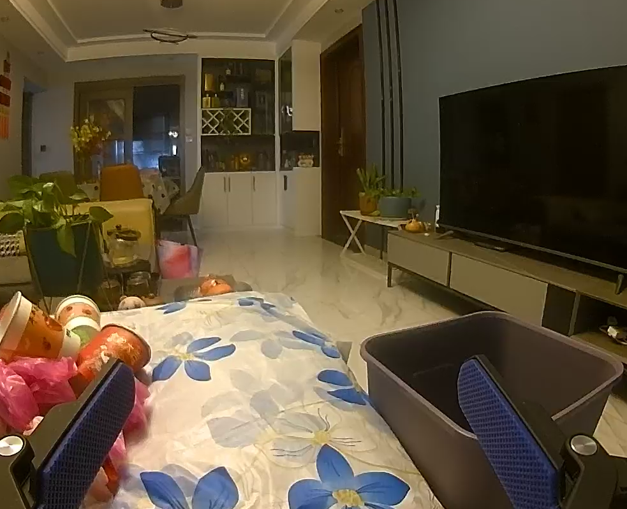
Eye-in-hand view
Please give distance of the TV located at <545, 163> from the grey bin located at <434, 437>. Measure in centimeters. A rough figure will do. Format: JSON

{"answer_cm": 175}

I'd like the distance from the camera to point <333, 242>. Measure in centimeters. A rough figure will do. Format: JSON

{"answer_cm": 437}

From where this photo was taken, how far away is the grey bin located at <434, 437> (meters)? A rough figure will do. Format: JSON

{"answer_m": 0.29}

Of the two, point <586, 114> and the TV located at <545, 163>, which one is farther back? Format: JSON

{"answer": "TV located at <545, 163>"}

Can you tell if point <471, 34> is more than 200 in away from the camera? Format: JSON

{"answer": false}

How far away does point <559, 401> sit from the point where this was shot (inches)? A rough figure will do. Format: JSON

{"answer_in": 15}

